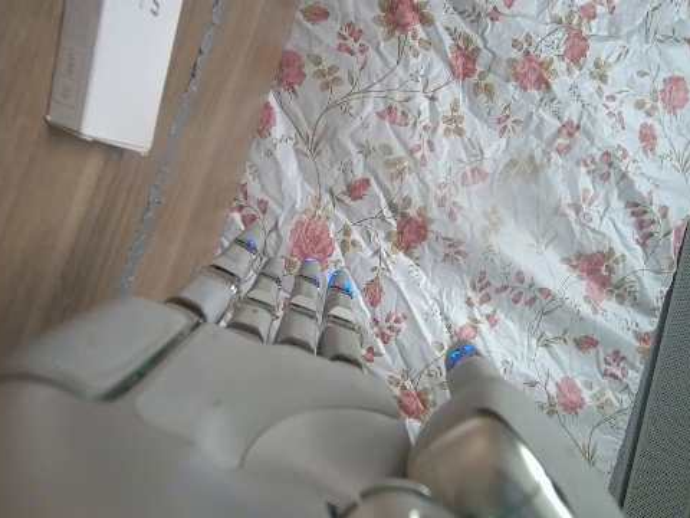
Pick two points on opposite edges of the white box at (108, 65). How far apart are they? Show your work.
Real span ≈ 5.5 cm
Opposite edges: (58, 54), (166, 78)
Span in the image = √((166 - 58)² + (78 - 54)²) = 111 px
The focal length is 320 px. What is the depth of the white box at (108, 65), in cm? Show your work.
Distance from the camera = focal length × real span / span in the image = 320 × 5.5 / 111 = 15.9 cm
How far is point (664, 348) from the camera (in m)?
1.188
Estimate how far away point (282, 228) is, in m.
0.528
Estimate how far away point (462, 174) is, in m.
0.560
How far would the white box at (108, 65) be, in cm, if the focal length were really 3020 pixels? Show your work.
Distance from the camera = focal length × real span / span in the image = 3020 × 5.5 / 111 = 149.6 cm
